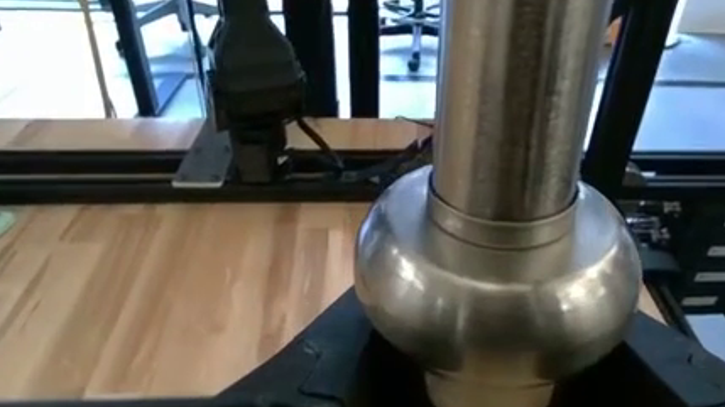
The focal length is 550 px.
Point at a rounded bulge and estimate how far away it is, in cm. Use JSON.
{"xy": [504, 318], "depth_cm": 6.7}
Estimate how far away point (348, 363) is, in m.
0.07
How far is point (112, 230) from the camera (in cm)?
54.1
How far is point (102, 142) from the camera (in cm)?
64.7
